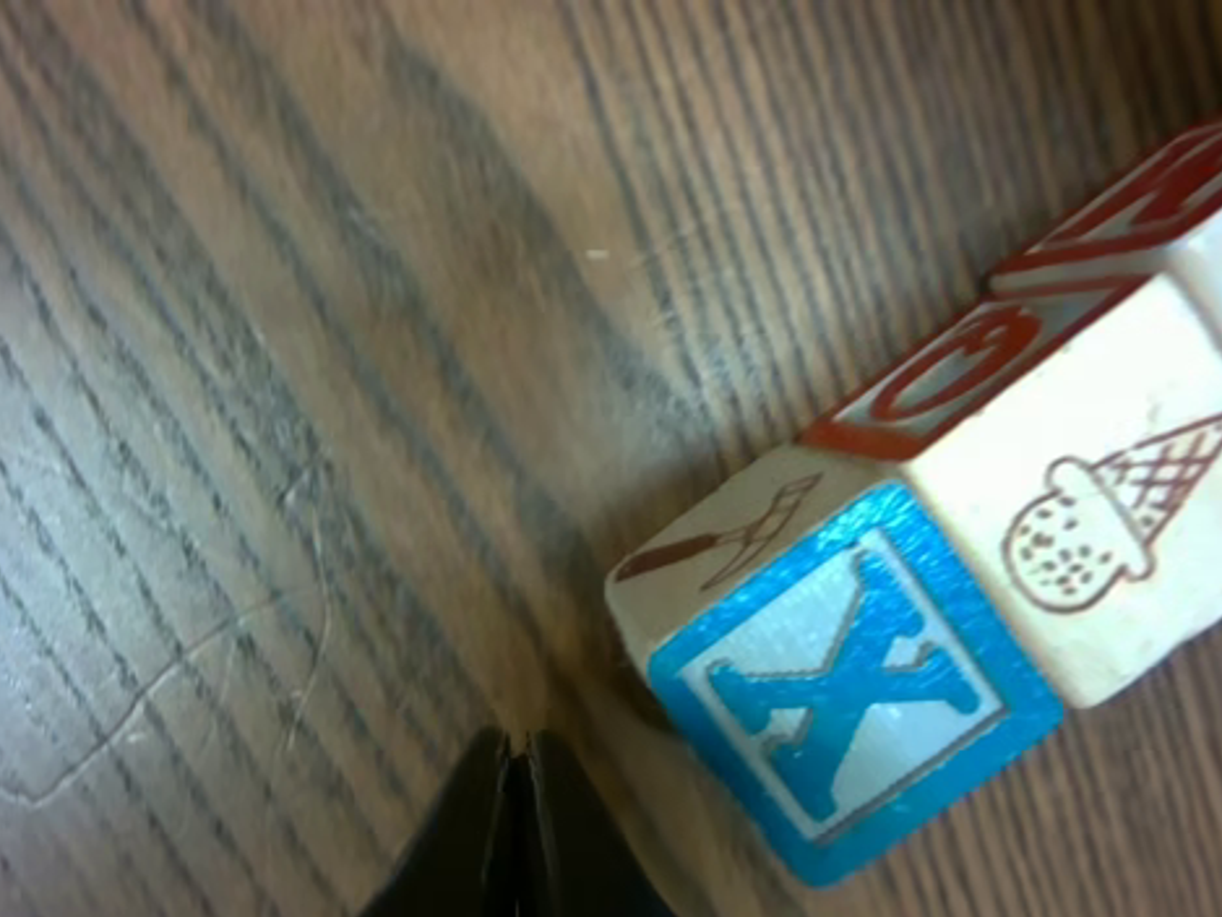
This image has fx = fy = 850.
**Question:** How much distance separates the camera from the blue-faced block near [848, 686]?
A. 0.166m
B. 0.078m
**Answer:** B

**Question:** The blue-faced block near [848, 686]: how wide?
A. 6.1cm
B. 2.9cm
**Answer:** B

